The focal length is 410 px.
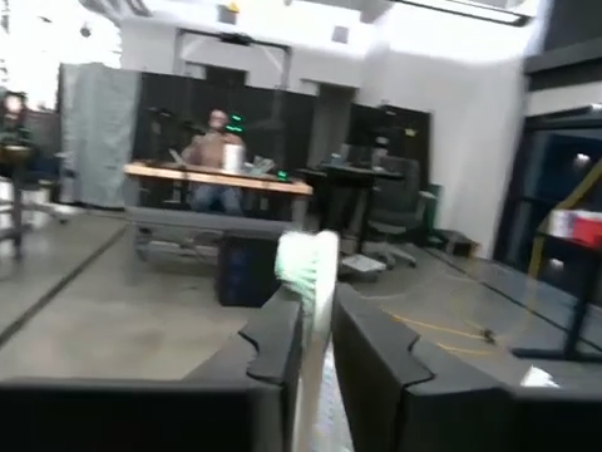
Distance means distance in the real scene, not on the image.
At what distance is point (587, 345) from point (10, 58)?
17.511 feet

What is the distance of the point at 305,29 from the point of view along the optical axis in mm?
4868

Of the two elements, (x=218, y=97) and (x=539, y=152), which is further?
(x=539, y=152)

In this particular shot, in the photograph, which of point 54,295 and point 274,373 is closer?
point 274,373

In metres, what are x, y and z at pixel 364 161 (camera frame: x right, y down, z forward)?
(0.528, -0.546, 3.483)

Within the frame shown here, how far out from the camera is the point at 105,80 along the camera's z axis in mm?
4246

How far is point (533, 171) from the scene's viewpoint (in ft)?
15.454

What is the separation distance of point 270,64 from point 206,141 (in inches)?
67.42

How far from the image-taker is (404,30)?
15.719 feet

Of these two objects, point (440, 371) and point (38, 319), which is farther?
point (38, 319)

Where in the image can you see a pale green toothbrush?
(307, 271)

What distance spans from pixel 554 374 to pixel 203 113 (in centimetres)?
368.9

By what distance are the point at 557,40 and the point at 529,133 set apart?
3.216 feet

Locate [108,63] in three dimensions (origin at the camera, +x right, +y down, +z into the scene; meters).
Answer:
(-2.133, -1.799, 4.358)

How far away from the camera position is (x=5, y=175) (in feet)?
9.050

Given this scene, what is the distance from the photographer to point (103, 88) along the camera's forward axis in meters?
4.262

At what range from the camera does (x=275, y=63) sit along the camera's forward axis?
436.6 centimetres

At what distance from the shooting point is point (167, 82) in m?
4.192
